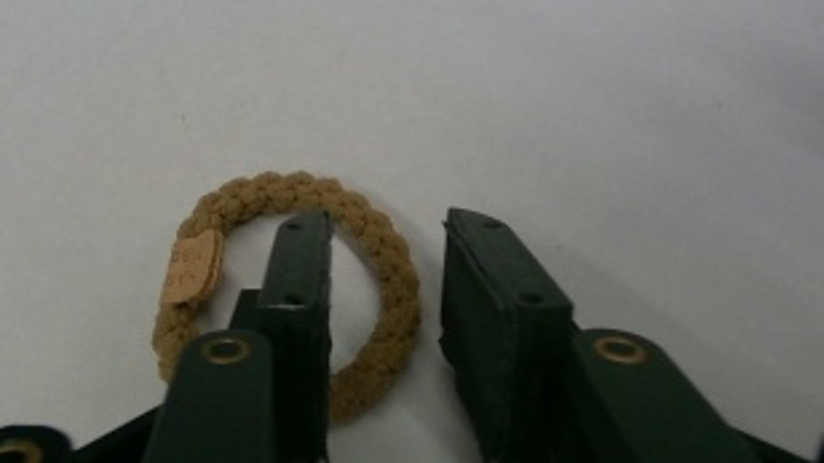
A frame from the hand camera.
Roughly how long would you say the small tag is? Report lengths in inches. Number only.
0.6
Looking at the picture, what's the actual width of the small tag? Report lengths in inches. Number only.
0.4
